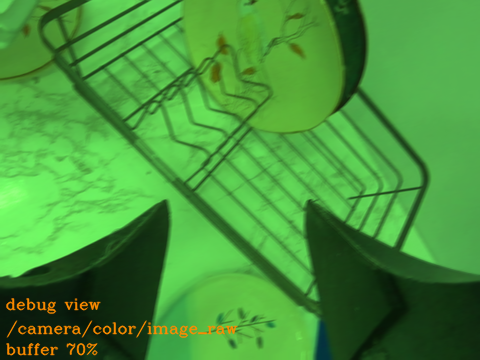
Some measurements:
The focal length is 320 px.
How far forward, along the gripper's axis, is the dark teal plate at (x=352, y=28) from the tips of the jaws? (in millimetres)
Approximately 200 mm
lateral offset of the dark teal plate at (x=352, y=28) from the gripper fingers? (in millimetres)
105 mm to the right
